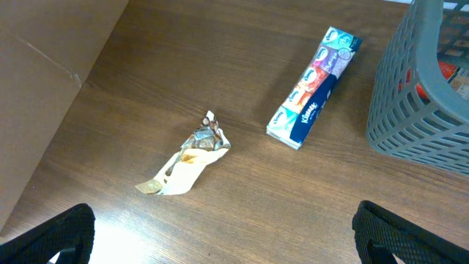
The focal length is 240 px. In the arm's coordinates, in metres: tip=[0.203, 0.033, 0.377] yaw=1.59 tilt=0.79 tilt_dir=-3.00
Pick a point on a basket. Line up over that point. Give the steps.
Basket: pixel (418, 127)
Going straight down, the gripper lands at: (258, 213)
Gap right in the picture ≈ 0.203 m
Gap up in the picture ≈ 0.102 m
Picture right, in the arm's axes = (cos(yaw), sin(yaw)) = (cos(1.59), sin(1.59)) = (-0.019, 1.000)
Picture up, in the arm's axes = (-sin(yaw), cos(yaw)) = (-1.000, -0.019)
Move = gap right · picture right + gap up · picture up = 0.203 · (-0.019, 1.000) + 0.102 · (-1.000, -0.019) = (-0.106, 0.201) m
Goal = tip + move = (0.203, 0.033) + (-0.106, 0.201) = (0.097, 0.234) m
Distance to move = √((-0.106)² + 0.201²) = 0.227 m
Already lined up (within 0.02 m)? 0.227 ≥ 0.02, so no
